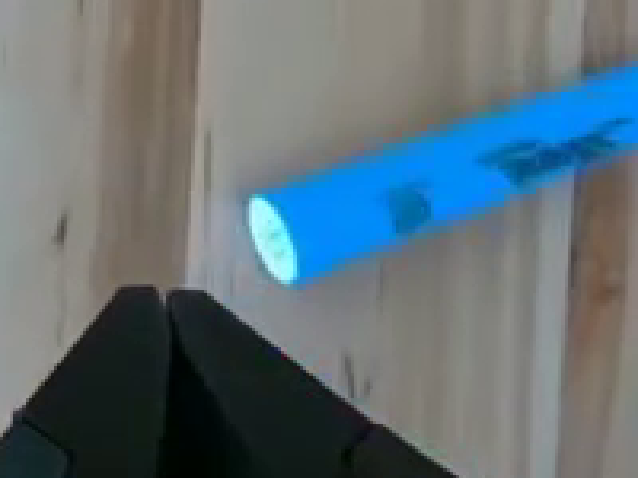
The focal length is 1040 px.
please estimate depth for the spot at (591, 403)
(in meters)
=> 0.246 m
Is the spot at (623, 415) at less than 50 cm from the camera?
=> Yep
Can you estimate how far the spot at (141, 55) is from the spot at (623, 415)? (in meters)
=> 0.135 m
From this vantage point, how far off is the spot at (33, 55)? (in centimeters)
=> 18.1 cm
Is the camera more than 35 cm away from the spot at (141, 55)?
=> Nope
